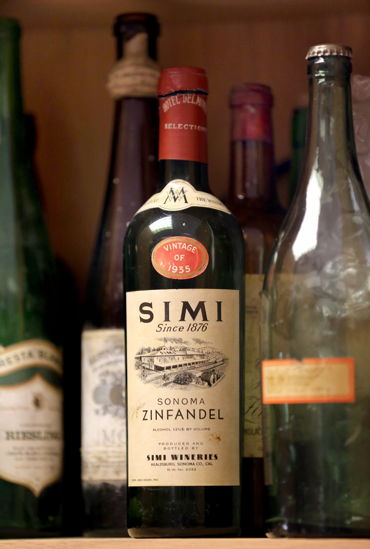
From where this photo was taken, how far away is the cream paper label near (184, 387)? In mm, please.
702mm or so.

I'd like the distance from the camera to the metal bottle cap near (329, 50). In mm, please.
710mm from the camera.

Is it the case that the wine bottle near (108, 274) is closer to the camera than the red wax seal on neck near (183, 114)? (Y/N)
N

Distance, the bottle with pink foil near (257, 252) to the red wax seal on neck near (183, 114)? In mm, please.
Roughly 113mm.

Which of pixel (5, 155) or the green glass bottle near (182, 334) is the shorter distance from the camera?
Closer: the green glass bottle near (182, 334)

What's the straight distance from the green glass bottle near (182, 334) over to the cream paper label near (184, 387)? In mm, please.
33mm or so.

